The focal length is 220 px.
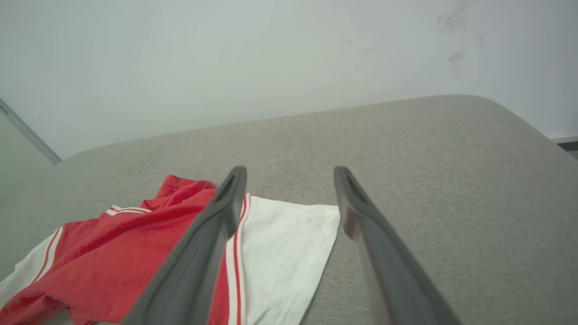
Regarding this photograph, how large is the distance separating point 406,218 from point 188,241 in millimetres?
243

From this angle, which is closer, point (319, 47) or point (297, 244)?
point (297, 244)

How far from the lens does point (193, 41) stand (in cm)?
56.5

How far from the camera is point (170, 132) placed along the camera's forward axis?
29.26 inches

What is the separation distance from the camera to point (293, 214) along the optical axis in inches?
10.65

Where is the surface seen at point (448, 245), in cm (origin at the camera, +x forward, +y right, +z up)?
(21.5, 16.0, -8.6)

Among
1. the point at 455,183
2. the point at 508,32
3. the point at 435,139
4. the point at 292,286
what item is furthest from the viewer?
the point at 508,32

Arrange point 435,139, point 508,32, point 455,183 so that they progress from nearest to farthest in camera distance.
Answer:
point 455,183 → point 435,139 → point 508,32

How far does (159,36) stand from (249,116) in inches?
12.23

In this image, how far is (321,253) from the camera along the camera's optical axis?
0.756 ft

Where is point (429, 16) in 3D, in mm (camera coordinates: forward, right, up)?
(489, 324, 326)

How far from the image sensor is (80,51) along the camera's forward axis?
0.60m

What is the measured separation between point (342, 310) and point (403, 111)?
1.184 ft

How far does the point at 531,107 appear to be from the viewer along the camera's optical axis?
0.59 meters

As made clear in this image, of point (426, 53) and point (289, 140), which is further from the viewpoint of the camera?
point (426, 53)

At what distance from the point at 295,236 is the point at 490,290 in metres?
0.18

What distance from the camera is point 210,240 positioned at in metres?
0.07

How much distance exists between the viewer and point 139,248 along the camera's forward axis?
24.6 centimetres

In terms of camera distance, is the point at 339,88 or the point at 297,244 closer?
the point at 297,244

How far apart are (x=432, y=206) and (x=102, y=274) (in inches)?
14.50

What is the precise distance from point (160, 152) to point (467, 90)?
78.2cm

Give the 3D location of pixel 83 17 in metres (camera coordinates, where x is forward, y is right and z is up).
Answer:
(0.544, -0.533, 0.372)

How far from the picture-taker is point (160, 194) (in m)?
0.32
